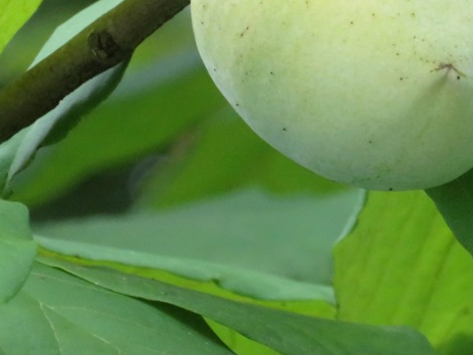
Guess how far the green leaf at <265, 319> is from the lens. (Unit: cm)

approximately 32.6cm

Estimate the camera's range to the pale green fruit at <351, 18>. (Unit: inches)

approximately 11.1in

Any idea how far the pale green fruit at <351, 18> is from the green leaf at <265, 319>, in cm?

approximately 8.0cm

